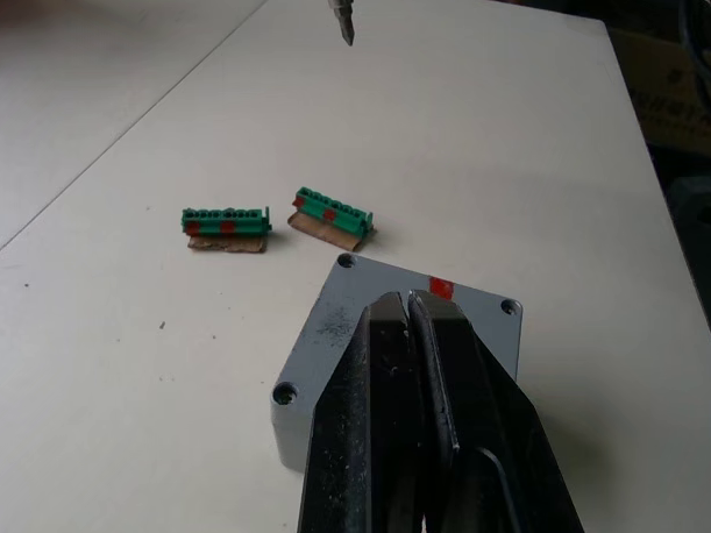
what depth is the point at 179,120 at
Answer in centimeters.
approx. 34.1 centimeters

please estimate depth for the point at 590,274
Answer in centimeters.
approx. 27.2 centimeters

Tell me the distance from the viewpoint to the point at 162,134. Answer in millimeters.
approx. 328 millimeters

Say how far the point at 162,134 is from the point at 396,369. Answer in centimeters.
approx. 31.8 centimeters

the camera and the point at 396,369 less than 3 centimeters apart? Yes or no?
no

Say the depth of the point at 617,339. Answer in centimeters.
approx. 24.3 centimeters

